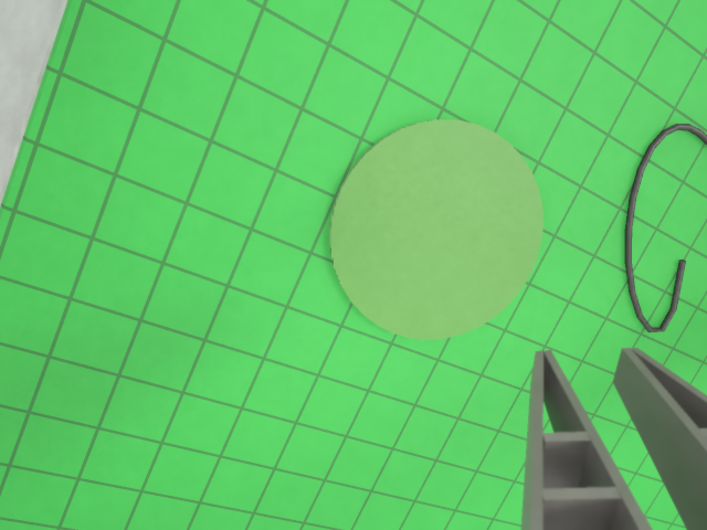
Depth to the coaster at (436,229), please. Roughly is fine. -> 19cm
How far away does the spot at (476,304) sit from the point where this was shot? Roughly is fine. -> 21cm
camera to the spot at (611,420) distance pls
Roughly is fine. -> 24cm
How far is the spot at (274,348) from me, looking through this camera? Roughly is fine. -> 20cm
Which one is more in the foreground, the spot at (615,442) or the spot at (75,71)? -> the spot at (75,71)
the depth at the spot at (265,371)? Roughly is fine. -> 20cm
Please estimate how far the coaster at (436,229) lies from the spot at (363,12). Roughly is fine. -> 9cm
